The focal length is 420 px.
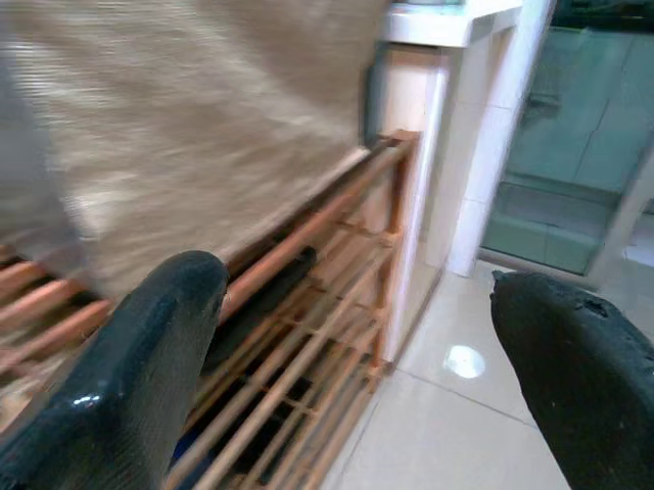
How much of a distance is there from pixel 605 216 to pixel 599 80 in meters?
0.355

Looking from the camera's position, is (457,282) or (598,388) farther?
(457,282)

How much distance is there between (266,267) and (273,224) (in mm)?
39

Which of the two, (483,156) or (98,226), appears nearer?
(98,226)

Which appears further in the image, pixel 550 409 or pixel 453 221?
pixel 453 221

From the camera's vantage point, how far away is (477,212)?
109.2cm

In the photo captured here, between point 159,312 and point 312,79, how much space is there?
12.50 inches

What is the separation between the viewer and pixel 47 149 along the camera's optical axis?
0.191m

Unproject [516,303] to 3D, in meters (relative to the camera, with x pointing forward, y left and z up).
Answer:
(0.090, -0.042, -0.014)

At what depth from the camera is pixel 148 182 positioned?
0.238 m

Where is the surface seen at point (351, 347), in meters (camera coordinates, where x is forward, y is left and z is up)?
(0.789, -0.048, -0.207)

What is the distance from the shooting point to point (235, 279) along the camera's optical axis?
342mm

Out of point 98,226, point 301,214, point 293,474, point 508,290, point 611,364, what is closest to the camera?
point 611,364

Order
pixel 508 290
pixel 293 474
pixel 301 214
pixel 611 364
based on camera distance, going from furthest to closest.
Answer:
1. pixel 293 474
2. pixel 301 214
3. pixel 508 290
4. pixel 611 364

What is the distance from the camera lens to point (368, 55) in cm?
43.0

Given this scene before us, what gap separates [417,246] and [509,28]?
529 millimetres

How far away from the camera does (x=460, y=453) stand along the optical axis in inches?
32.32

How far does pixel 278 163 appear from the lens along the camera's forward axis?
0.341m

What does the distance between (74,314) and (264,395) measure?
27.3cm

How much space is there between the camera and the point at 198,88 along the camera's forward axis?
247 millimetres

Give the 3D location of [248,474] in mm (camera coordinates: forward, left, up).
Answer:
(563, 105, -322)

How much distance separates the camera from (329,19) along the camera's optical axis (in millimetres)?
339

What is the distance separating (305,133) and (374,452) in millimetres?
704
